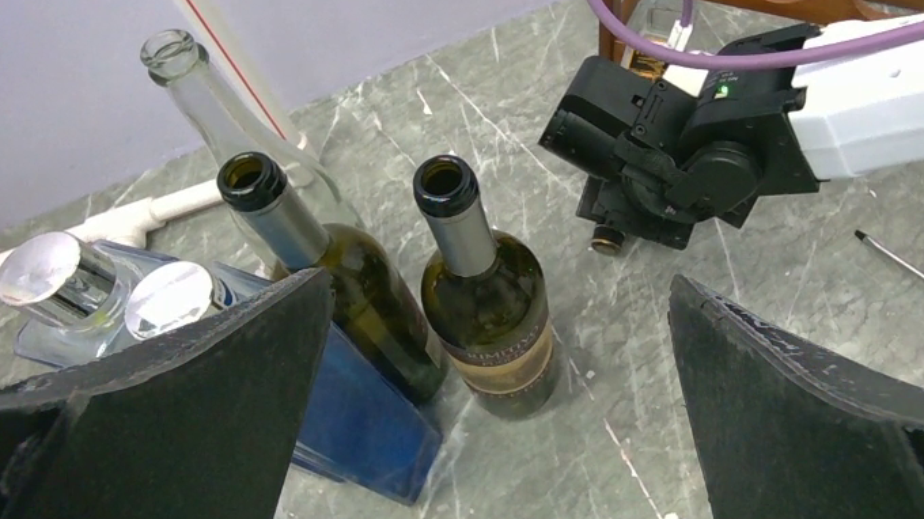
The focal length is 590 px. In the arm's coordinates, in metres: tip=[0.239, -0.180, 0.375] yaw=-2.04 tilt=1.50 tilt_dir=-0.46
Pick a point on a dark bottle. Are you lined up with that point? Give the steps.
Dark bottle: pixel (483, 281)
Where the gripper would land if lowered straight down: (549, 512)
Offset right in the picture ≈ -0.027 m
Offset up in the picture ≈ 0.084 m
Picture right, in the arm's axes = (cos(yaw), sin(yaw)) = (cos(-2.04), sin(-2.04)) = (-0.452, -0.892)
Picture up, in the arm's axes = (-sin(yaw), cos(yaw)) = (0.892, -0.452)
Move = offset right × picture right + offset up × picture up = -0.027 × (-0.452, -0.892) + 0.084 × (0.892, -0.452) = (0.087, -0.014) m
Goal = tip + move = (0.239, -0.180) + (0.087, -0.014) = (0.326, -0.194) m
Distance to move = √(0.087² + (-0.014)²) = 0.088 m
Lined up (within 0.02 m)? 0.088 ≥ 0.02, so no
